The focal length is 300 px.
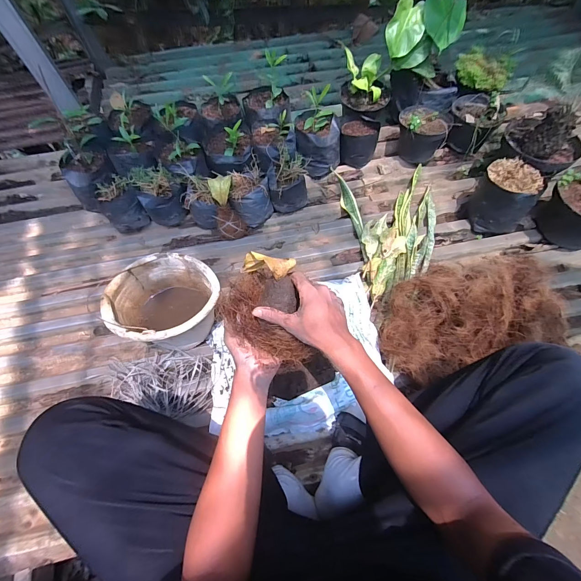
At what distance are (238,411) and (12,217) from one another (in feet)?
3.708

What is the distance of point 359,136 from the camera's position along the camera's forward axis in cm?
97.5

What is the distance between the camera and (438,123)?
3.165 ft

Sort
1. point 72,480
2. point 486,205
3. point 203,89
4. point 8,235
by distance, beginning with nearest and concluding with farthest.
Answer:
1. point 72,480
2. point 486,205
3. point 8,235
4. point 203,89

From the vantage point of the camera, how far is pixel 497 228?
0.875 meters

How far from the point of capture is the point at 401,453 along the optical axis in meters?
0.372

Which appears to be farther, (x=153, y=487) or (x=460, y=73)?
(x=460, y=73)

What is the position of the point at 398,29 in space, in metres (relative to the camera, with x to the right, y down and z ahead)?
(0.319, -0.767, 0.892)

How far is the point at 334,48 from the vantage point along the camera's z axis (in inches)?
54.41

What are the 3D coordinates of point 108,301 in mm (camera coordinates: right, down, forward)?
(-415, 25, 695)

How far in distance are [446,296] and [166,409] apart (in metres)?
0.697

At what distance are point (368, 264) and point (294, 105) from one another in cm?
78.9

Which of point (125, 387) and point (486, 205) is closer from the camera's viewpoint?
point (125, 387)

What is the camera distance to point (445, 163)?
106.5 centimetres

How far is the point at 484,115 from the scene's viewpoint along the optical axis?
3.166ft

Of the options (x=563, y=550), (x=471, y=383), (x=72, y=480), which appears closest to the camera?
(x=72, y=480)

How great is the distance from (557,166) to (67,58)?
6.144 feet

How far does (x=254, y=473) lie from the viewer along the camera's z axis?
0.400 metres

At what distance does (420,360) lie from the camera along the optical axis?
2.159 feet

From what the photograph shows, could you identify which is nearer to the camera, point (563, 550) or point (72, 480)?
point (72, 480)

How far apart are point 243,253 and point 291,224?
0.183 m

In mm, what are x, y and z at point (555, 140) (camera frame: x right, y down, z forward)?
(729, -410, 821)

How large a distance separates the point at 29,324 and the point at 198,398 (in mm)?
532
